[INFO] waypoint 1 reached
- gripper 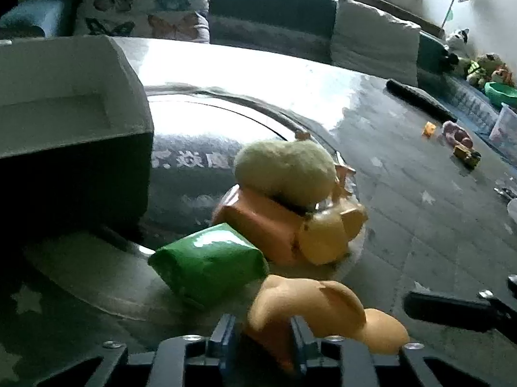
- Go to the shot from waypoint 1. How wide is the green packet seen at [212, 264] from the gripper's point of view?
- approx. 5.4 cm
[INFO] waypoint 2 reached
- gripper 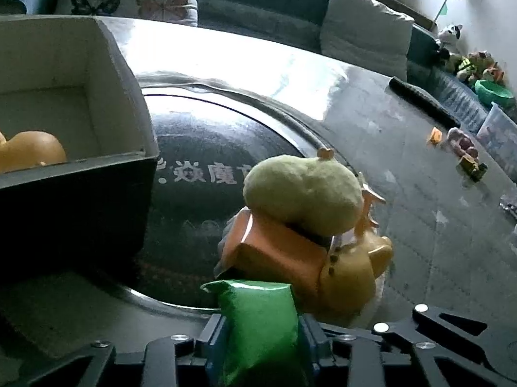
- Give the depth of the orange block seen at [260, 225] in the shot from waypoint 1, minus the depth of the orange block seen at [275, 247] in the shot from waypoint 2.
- 3.2 cm
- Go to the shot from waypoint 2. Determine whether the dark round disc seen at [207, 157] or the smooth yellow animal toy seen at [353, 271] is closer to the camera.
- the smooth yellow animal toy
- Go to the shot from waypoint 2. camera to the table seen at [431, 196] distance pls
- approx. 37.7 cm
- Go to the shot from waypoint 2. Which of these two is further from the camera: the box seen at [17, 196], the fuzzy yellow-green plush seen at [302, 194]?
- the fuzzy yellow-green plush
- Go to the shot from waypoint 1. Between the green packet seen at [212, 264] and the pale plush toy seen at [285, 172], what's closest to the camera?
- the green packet
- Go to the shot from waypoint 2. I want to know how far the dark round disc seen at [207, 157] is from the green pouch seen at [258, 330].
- approx. 17.5 cm
